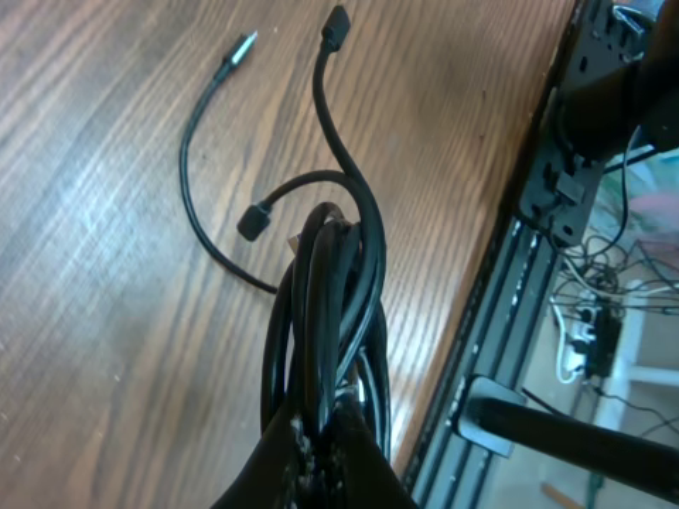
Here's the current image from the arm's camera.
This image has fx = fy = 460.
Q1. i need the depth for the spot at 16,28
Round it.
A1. Roughly 0.27 m.

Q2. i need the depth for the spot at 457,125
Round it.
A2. Roughly 0.38 m.

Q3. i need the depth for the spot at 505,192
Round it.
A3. Roughly 0.39 m.

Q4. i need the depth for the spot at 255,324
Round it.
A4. Roughly 0.31 m.

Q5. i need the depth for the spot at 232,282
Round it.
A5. Roughly 0.30 m.

